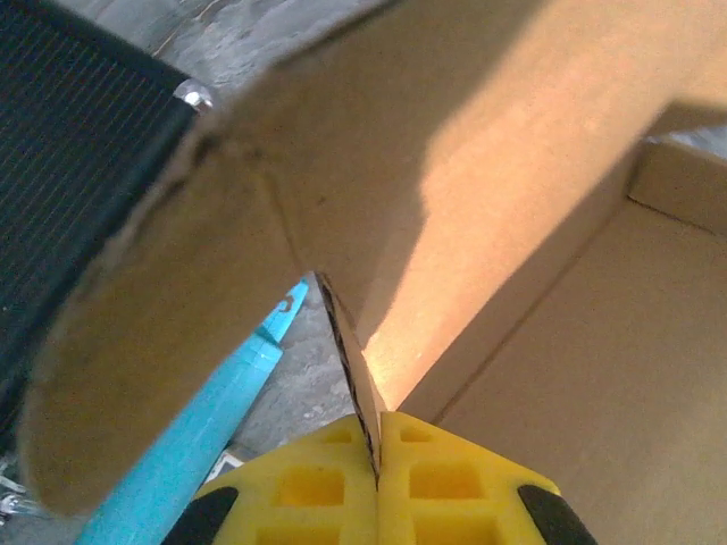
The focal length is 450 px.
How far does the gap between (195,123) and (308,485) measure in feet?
0.560

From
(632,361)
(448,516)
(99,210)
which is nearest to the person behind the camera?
(448,516)

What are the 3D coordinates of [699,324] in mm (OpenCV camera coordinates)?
(169, 26, 225)

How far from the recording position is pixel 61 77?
18.9 centimetres

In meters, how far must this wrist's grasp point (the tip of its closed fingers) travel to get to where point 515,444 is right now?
0.141

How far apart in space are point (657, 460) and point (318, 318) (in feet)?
0.577

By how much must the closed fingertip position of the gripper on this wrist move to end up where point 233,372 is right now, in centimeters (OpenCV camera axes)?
(-6.3, 1.1, 11.0)

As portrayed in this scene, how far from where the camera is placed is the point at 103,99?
18.8 cm

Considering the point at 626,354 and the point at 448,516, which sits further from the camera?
the point at 626,354

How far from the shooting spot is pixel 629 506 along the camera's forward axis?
19.8 cm

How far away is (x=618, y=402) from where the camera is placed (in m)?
0.218

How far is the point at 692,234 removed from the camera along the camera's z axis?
0.244 metres

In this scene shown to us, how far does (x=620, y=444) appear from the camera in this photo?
21.0 cm

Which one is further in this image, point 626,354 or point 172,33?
point 172,33

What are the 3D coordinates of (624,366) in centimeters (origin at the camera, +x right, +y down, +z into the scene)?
(12.9, 4.7, 22.4)

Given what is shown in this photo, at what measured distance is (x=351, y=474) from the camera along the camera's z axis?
6.7 centimetres

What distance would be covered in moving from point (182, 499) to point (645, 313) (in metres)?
0.245

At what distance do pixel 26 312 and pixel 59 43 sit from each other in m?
0.117

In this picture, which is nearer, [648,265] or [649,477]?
[649,477]

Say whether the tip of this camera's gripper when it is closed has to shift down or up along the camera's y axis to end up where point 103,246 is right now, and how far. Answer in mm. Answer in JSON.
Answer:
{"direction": "up", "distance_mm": 46}

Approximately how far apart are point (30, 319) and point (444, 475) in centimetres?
17.8

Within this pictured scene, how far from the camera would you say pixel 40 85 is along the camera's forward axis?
0.616 feet

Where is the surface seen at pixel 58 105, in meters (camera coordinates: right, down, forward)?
(-0.131, -0.071, 0.186)

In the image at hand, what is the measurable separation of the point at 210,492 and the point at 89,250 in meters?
0.154

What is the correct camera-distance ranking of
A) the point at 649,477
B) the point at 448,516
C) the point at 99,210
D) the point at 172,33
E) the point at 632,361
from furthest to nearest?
1. the point at 172,33
2. the point at 632,361
3. the point at 649,477
4. the point at 99,210
5. the point at 448,516

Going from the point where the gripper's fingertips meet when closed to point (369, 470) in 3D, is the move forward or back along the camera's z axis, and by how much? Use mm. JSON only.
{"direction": "back", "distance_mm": 26}

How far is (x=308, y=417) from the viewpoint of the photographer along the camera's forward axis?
0.230m
